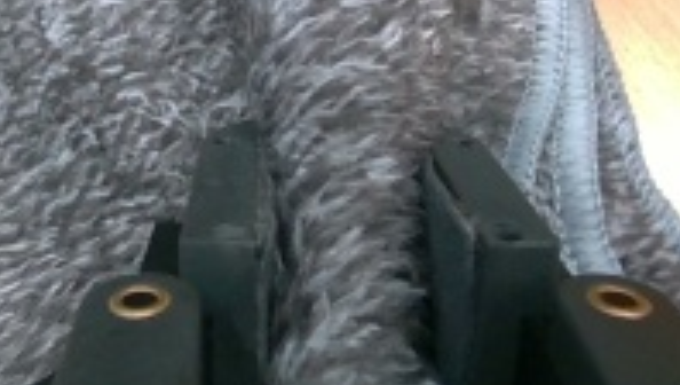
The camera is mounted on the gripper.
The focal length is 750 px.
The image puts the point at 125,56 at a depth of 12.2 cm.
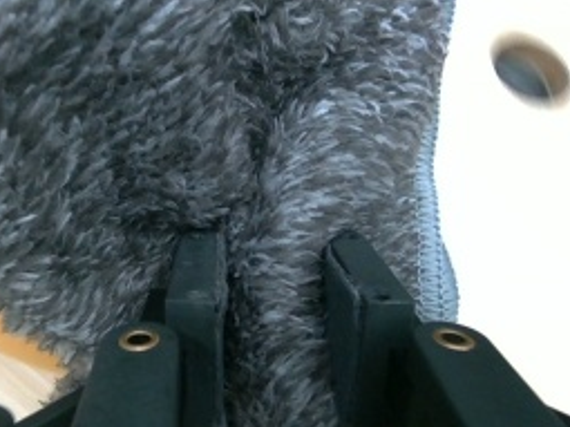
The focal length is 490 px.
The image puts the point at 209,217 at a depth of 9.6 cm.
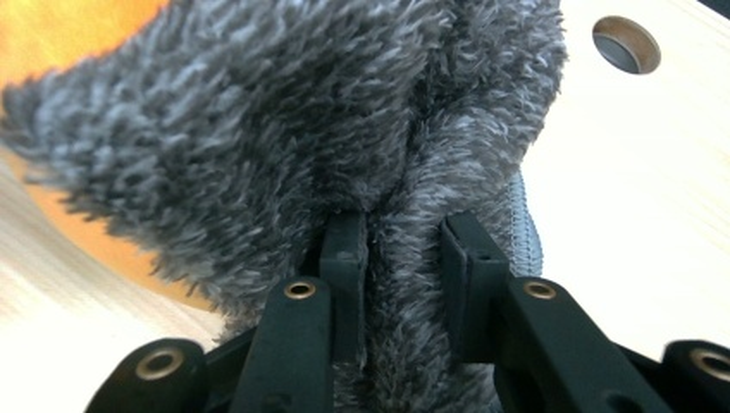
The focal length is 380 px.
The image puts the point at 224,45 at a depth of 6.6 cm.
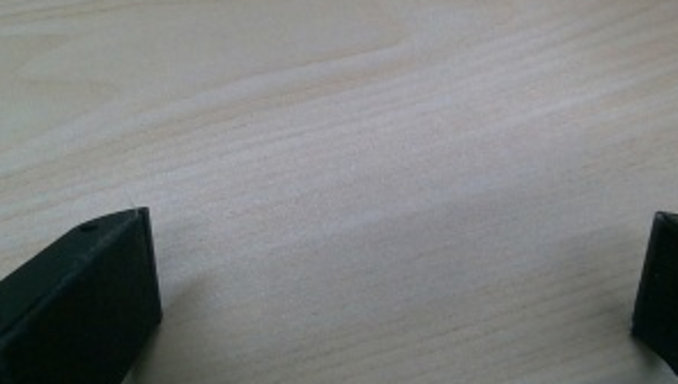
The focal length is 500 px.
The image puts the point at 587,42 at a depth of 13.1 cm.
